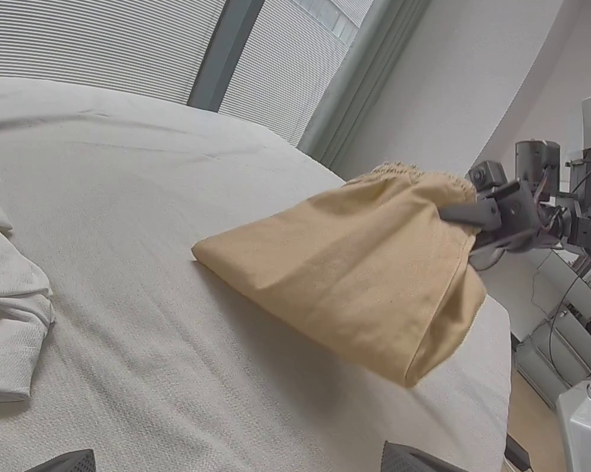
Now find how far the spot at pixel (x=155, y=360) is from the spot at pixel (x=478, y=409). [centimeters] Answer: ~44.9 cm
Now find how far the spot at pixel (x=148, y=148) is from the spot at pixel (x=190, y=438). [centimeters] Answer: ~53.2 cm
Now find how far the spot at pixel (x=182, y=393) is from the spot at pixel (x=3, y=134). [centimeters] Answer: ~49.0 cm
